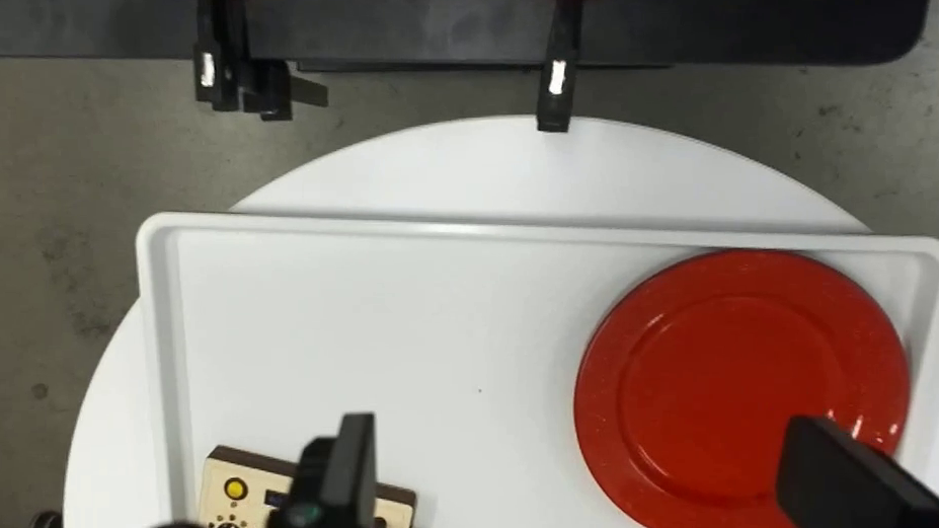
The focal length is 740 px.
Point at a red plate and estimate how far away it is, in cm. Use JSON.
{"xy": [746, 342], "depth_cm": 61.6}
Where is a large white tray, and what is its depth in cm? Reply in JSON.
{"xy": [417, 321], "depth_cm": 65.2}
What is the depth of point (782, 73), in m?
1.285
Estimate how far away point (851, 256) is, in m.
0.601
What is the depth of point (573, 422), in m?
0.646
